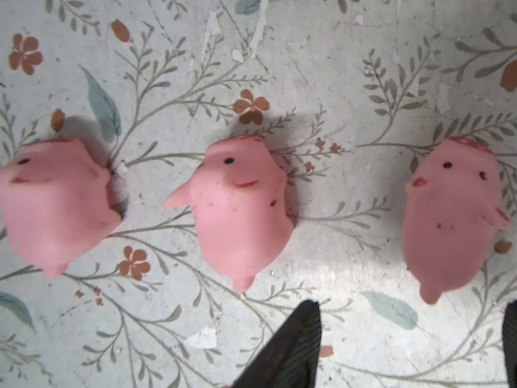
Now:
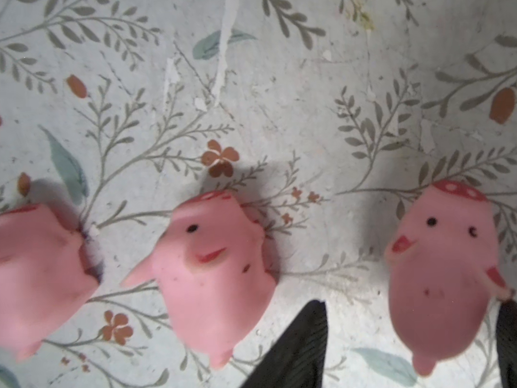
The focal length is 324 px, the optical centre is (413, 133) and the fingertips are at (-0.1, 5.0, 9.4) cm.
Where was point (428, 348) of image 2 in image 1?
[436, 278]
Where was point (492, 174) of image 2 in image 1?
[499, 136]
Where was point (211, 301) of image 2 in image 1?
[241, 226]
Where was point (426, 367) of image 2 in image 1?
[432, 295]
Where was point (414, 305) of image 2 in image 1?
[426, 237]
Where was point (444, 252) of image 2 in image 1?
[457, 190]
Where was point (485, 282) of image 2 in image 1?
[491, 219]
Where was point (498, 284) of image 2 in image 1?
[501, 221]
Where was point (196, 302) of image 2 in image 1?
[227, 226]
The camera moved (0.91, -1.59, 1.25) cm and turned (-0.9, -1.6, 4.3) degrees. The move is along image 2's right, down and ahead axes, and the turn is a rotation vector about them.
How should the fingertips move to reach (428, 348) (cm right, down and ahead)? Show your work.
Same point in image 1: (436, 278)
Lens distortion: small
Without the rotation = (436, 278) rotated by (0.9, 1.6, -4.3) degrees = (456, 270)
Disparity in y = 270 - 348 = -78 px
Pixels from centre = 270 - 133 = 137 px
Depth = (focal length * move down - pixels from centre * move ahead) / disparity = (324 * (-1.59) - 137 * 1.25) / (-78) = (-515.16 - 171.25) / (-78) = -686.41 / (-78) = 8.8 cm
Right of the camera ~ 0.4 cm
Down from the camera ~ 5.5 cm
Offset = (right, down, depth) - fingertips = (0.4, 5.5, 8.8) - (-0.1, 5.0, 9.4) = (0.5, 0.5, -0.6) cm
Between the fingers? yes
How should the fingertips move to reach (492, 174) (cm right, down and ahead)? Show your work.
Same point in image 1: (499, 136)
Lens distortion: small
Without the rotation = (499, 136) rotated by (0.9, 1.6, -4.3) degrees = (509, 124)
Disparity in y = 124 - 174 = -50 px
Pixels from centre = 124 - 133 = -9 px
Depth = (focal length * move down - pixels from centre * move ahead) / disparity = (324 * (-1.59) - (-9) * 1.25) / (-50) = (-515.16 - (-11.25)) / (-50) = -503.91 / (-50) = 10.1 cm
Right of the camera = (x - centre x) * depth / focal length = (492 - 413) * 10.1 / 324 = 2.5 cm
Down from the camera = (y - centre y) * depth / focal length = (174 - 133) * 10.1 / 324 = 1.3 cm
Offset = (right, down, depth) - fingertips = (2.5, 1.3, 10.1) - (-0.1, 5.0, 9.4) = (2.6, -3.7, 0.7) cm
Between the fingers? no
